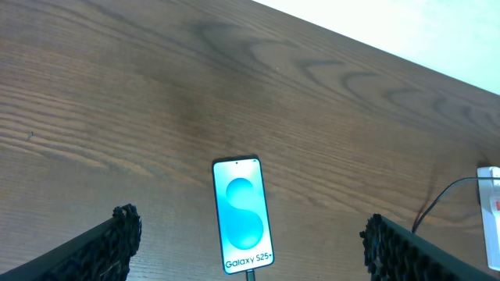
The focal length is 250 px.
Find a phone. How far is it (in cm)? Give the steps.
Pixel: (247, 250)
Endpoints: (217, 216), (266, 211)
Apparent size = √((266 - 217)² + (216 - 211)²) = 49 px
Physical size ≈ 7.4 cm
Depth = focal length × physical size / apparent size = 250 × 7.4 / 49 = 37.8 cm
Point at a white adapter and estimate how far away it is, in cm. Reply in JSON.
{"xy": [488, 172], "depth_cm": 53.4}
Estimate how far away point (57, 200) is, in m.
0.31
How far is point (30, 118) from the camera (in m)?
0.32
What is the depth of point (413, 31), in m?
0.49
